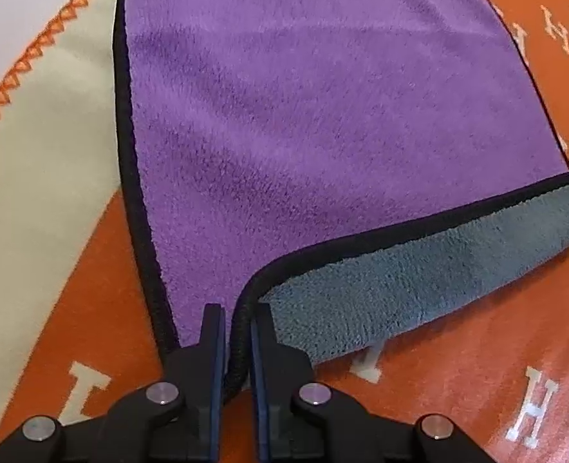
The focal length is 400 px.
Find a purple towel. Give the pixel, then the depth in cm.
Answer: (296,51), 18.5 cm
